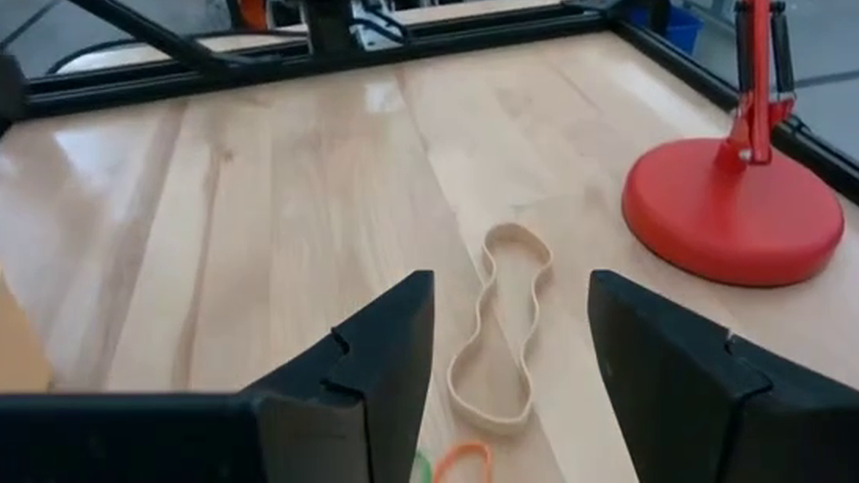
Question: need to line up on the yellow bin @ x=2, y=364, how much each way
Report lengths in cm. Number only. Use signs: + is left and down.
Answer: (+22.9, +10.1)

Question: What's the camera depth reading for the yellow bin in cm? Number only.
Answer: 24.0

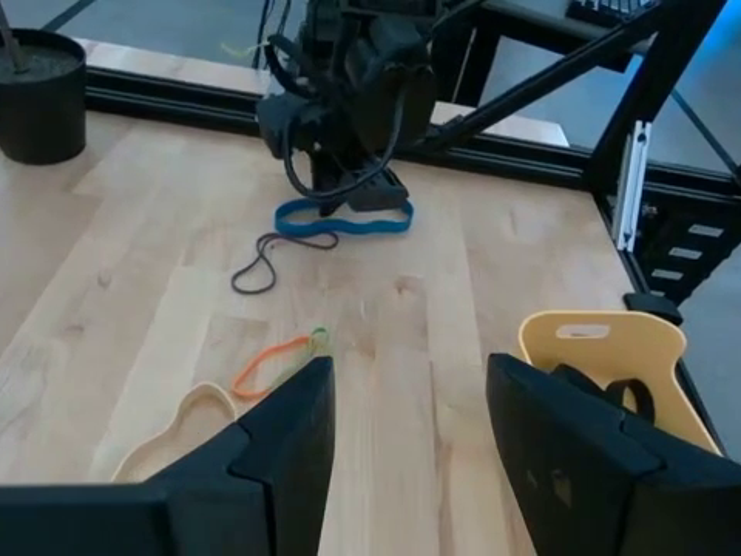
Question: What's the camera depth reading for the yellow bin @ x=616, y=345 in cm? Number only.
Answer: 40.2

